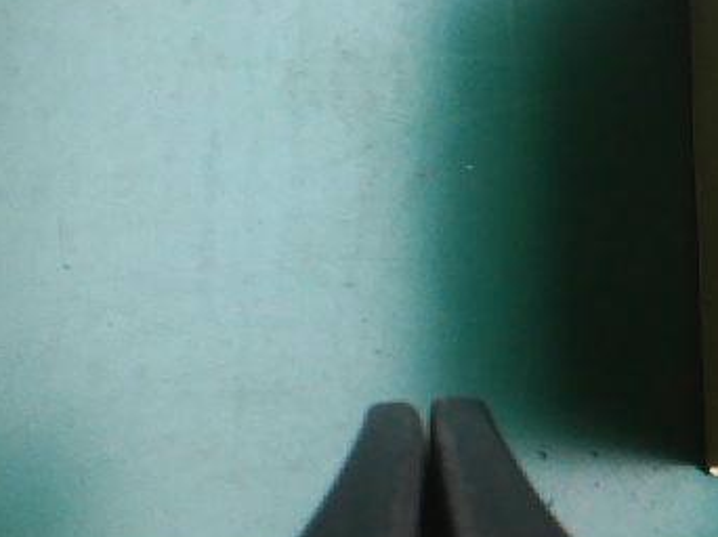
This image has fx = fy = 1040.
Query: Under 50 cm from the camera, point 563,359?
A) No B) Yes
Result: B) Yes
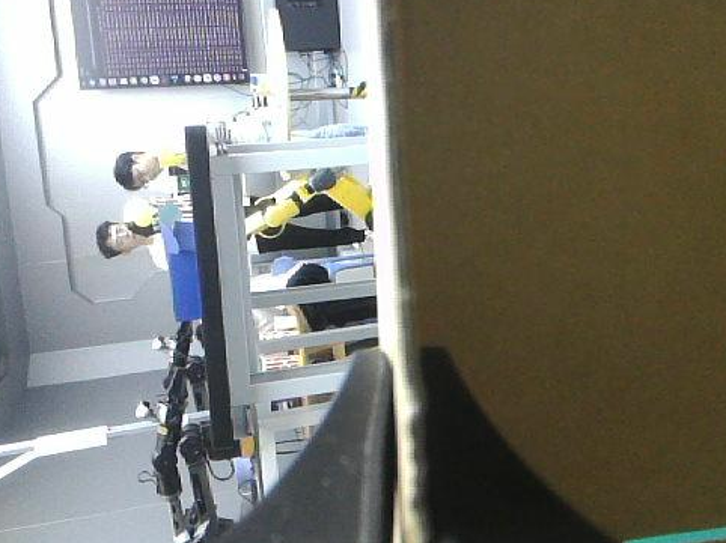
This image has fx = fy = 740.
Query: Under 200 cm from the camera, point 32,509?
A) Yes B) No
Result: B) No
